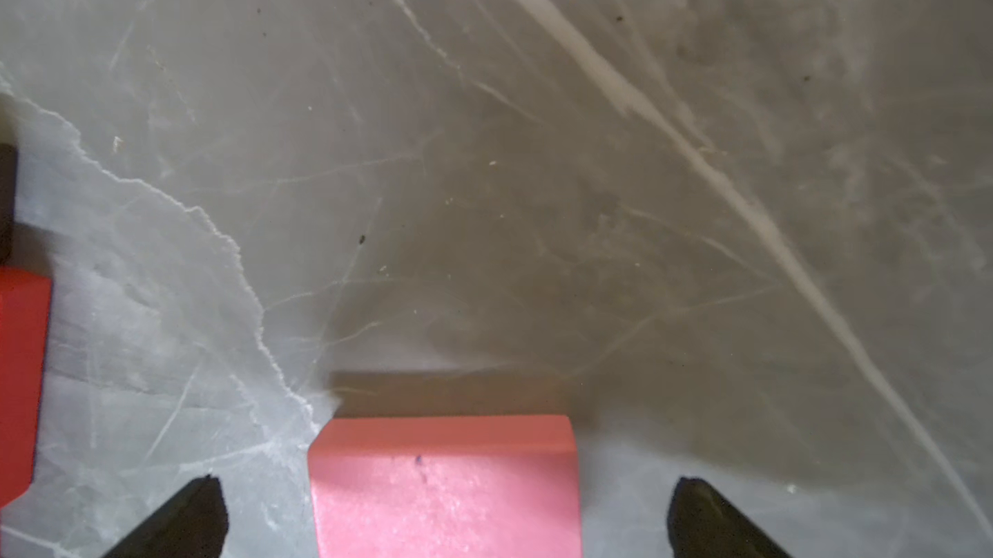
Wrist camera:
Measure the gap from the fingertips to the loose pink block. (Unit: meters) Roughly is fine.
Approximately 0.01 m.

